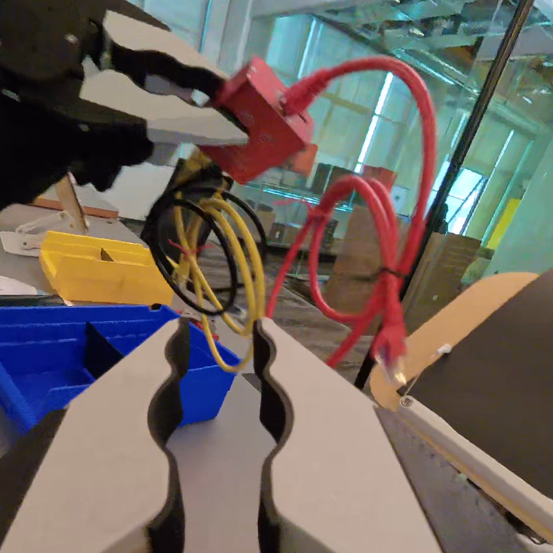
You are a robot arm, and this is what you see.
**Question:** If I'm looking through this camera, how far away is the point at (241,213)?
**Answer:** Approximately 13.8 feet.

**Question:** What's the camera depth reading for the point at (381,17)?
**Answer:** Close to 17.2 feet.

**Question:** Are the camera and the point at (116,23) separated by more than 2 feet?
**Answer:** No

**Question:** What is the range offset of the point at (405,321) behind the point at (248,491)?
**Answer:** Estimated 11.6 feet.

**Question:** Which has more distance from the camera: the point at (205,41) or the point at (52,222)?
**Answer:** Probably the point at (205,41).

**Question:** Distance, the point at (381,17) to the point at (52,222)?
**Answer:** Straight line: 16.0 feet.

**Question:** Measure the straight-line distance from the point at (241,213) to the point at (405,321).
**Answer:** Straight line: 5.9 feet.

